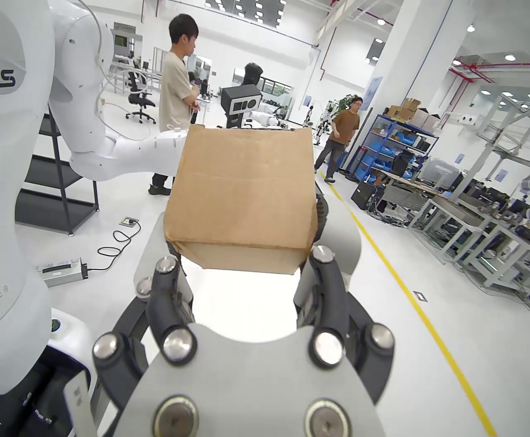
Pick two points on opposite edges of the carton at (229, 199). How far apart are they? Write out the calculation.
True span ≈ 7.9 cm
Endpoints: (169, 199), (315, 201)
Span in the image = sqrt((315 - 169)^2 + (201 - 199)^2) = 146 px
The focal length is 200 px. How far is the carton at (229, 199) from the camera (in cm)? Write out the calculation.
Depth = focal length * true span / span in the image = 200 * 7.9 / 146 = 10.8 cm
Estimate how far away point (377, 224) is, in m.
3.145
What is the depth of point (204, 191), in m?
0.111
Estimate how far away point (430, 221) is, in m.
3.285
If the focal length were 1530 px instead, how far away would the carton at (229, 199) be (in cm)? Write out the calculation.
Depth = focal length * true span / span in the image = 1530 * 7.9 / 146 = 82.8 cm
